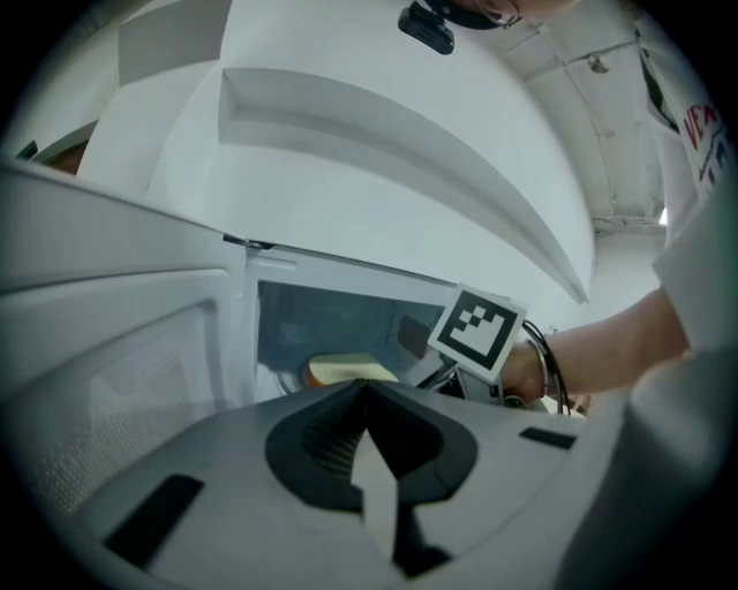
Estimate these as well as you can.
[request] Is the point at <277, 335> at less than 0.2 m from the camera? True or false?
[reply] False
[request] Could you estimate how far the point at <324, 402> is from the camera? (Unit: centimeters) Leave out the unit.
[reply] 7.4
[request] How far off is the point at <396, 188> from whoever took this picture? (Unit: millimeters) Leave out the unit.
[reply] 516
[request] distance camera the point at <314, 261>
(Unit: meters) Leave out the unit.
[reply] 0.147
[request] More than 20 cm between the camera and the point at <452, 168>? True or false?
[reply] True
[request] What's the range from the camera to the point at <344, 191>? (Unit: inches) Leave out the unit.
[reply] 18.3
